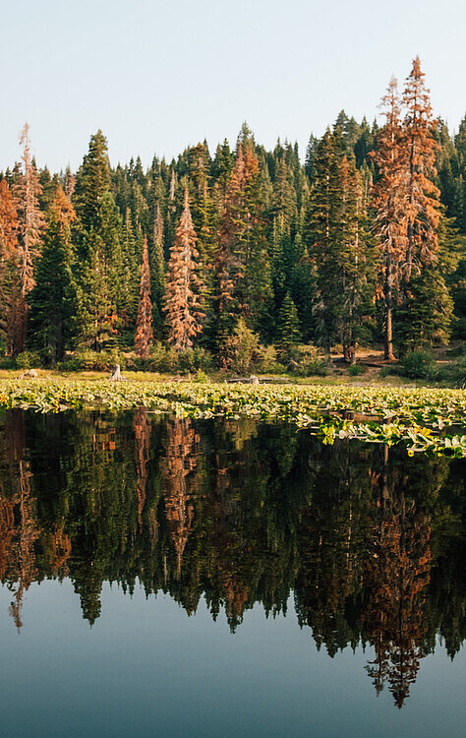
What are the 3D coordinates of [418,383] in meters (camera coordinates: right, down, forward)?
(10.71, 0.83, 45.96)

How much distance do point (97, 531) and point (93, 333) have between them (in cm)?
4957

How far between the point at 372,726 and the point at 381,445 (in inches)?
557

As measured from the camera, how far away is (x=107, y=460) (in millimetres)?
14532

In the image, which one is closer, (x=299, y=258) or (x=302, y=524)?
(x=302, y=524)

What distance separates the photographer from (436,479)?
12.8m

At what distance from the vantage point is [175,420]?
2445 centimetres

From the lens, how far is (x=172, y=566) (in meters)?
7.38

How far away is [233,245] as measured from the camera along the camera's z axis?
6081cm

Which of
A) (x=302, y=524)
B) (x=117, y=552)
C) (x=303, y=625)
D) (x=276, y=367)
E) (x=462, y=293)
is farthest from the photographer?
(x=462, y=293)

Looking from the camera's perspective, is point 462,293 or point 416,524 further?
point 462,293

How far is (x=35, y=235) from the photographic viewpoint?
229 ft

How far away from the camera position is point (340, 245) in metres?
54.8

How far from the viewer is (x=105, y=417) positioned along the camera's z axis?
2512 centimetres

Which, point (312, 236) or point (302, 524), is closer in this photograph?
point (302, 524)

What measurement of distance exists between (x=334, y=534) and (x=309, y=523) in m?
0.63

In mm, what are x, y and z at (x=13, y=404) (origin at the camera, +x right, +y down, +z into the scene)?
(-8083, 1323, 29195)

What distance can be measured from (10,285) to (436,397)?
49.2 meters

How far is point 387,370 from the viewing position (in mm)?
49241

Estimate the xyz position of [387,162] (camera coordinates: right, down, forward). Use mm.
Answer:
(10438, -13861, 54228)

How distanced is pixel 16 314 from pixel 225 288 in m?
16.6

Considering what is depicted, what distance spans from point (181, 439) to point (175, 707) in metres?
14.5

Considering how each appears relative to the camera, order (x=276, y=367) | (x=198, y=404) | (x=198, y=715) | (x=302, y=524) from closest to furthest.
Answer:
(x=198, y=715) → (x=302, y=524) → (x=198, y=404) → (x=276, y=367)
